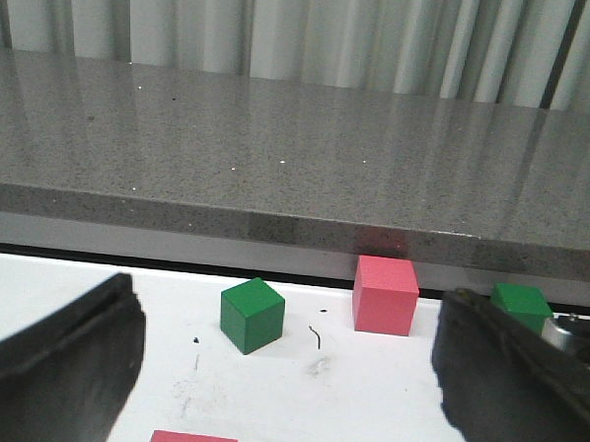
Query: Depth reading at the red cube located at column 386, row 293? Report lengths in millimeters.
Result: 506 mm.
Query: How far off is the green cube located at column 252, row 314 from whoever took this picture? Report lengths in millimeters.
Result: 471 mm.
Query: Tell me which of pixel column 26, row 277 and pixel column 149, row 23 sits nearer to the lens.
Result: Pixel column 26, row 277.
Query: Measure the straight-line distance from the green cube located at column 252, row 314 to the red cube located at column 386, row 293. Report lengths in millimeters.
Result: 142 mm.
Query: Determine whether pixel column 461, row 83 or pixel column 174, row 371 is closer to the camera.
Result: Pixel column 174, row 371.
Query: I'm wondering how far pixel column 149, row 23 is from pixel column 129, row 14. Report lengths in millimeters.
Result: 63 mm.
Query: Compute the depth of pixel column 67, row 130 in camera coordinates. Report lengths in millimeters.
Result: 717 mm.
